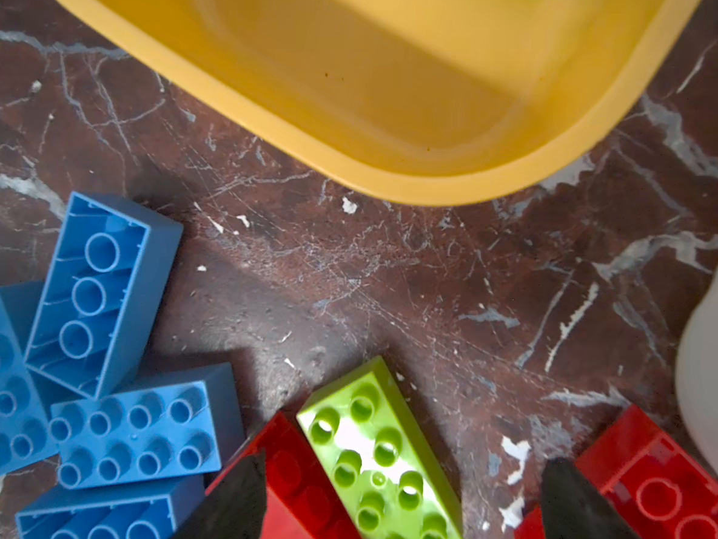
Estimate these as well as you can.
If this photo were printed on thin paper and viewed from the printed side, on which side would the red lego at column 689, row 520 be: right or left? Answer in JSON. -> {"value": "right"}
The arm sets a ruler down so it separates the red lego at column 689, row 520 from the lime green lego at column 365, row 437. Which side of the ruler is the lime green lego at column 365, row 437 on in the image, left or right? Answer in JSON. -> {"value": "left"}
